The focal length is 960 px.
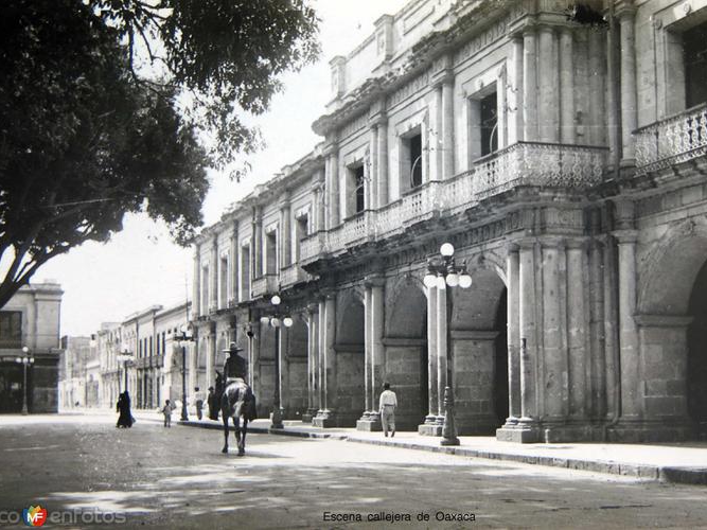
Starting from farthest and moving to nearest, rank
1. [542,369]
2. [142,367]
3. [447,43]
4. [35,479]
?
[142,367]
[447,43]
[542,369]
[35,479]

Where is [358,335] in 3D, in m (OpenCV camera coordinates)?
(0.15, 2.00, 27.30)

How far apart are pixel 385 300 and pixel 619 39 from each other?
9.27m

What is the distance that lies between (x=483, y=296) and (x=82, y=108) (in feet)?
35.4

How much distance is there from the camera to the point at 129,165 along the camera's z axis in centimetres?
1638

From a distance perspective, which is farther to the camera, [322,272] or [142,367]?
[142,367]

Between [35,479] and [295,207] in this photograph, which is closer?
[35,479]

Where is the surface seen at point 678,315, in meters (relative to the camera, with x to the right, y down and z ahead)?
(5.78, 0.89, 16.97)

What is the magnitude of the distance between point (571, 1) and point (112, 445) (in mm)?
12249

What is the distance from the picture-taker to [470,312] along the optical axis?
20835mm

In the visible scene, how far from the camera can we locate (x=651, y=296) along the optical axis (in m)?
16.7

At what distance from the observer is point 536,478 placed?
11.3 m

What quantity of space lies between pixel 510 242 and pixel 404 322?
6.62 m

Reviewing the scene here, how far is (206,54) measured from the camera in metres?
9.57

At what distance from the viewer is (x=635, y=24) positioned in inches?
671

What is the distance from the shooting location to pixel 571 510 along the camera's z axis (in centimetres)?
841

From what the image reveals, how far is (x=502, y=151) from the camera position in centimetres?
1763

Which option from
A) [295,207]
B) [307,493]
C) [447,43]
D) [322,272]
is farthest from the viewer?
[295,207]

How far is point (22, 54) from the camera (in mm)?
9495

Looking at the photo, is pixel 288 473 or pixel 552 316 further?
pixel 552 316

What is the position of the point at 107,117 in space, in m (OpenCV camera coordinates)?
(-3.49, -2.10, 13.69)

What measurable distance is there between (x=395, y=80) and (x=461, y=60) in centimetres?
284

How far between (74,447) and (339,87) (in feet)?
45.0
